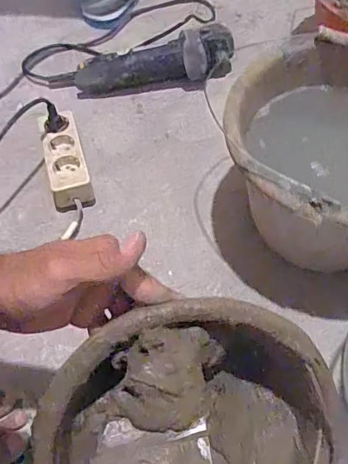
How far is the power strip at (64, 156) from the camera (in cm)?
67.4
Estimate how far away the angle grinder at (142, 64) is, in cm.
75.2
